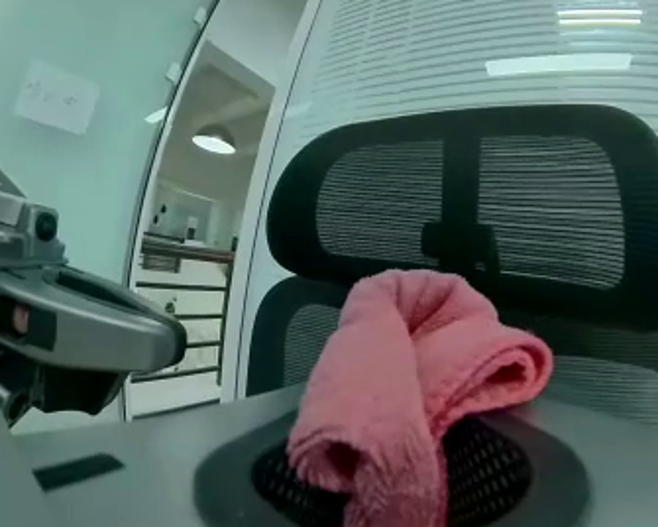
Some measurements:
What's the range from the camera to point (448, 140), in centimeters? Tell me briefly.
The depth of point (448, 140) is 23.8 cm.
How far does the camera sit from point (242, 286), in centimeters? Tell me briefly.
Relative to the camera, point (242, 286) sits at a depth of 62.9 cm.
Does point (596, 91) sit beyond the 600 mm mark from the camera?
No
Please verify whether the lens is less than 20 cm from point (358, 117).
No
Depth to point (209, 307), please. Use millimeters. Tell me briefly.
Point (209, 307) sits 1911 mm from the camera.
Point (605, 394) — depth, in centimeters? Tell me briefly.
The range from the camera to point (605, 394) is 18.2 cm.
